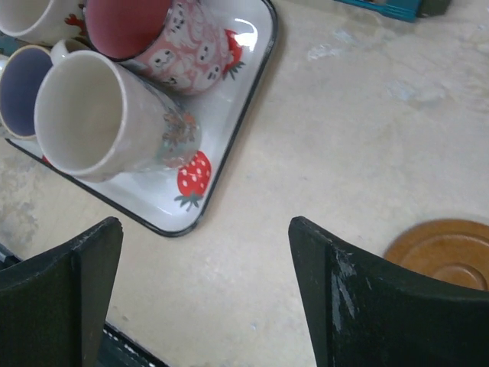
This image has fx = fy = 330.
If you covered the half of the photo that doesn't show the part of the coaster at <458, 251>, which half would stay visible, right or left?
right
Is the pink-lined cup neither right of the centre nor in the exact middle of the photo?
yes
